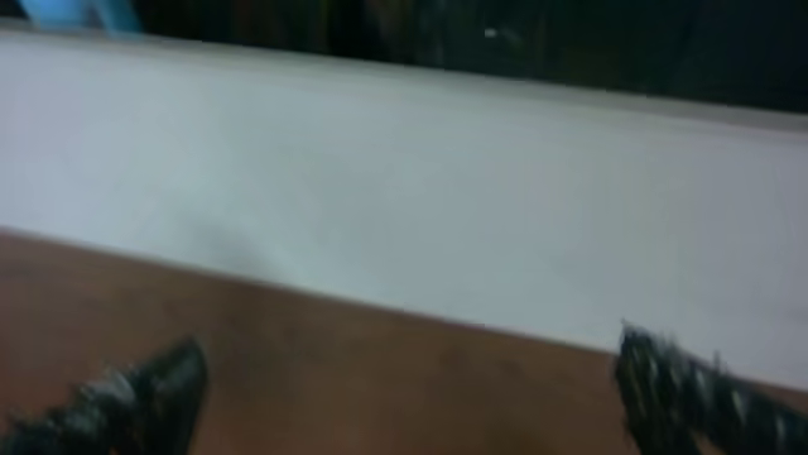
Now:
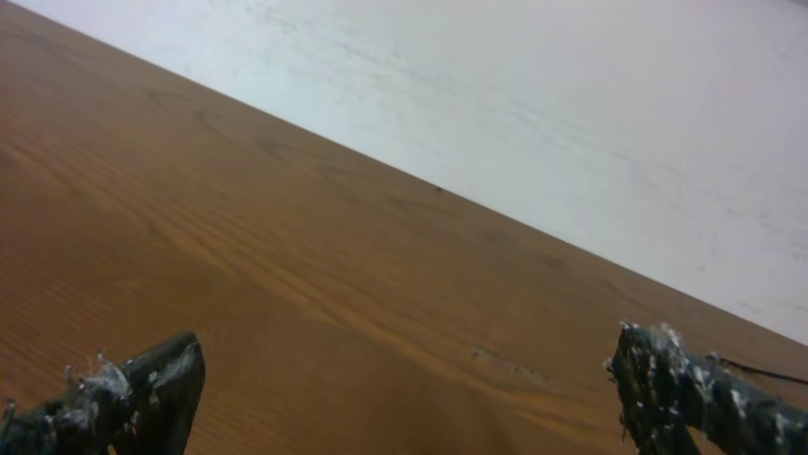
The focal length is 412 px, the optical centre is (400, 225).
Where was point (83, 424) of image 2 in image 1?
on the gripper
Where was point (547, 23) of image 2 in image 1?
[448, 165]
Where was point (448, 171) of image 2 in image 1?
[401, 293]
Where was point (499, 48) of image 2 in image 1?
[414, 191]
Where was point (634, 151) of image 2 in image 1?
[552, 250]
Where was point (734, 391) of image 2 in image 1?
on the gripper
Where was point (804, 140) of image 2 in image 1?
[686, 219]
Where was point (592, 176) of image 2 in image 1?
[524, 275]
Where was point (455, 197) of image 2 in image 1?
[412, 316]
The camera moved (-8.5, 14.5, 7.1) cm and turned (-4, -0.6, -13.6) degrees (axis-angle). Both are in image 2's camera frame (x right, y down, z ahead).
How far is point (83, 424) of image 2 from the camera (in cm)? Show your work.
Same point in image 1: it moves with the camera, so can't triangulate
Depth ≈ 6.3 cm
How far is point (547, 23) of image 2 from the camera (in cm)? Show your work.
Same point in image 1: (448, 165)
Lens distortion: small
Without the rotation = (448, 165) rotated by (4, 0.6, 13.6) degrees = (469, 149)
Parallax in y = 149 − 23 = 126 px
Pixels from centre = 149 − 225 = -76 px
Depth = (focal length × move down − pixels from centre × move ahead) ÷ parallax = (412 × 14.5 − (-76) × 7.1) ÷ 126 = (5974 − (-539.6)) ÷ 126 = 6513.6 ÷ 126 = 51.7 cm
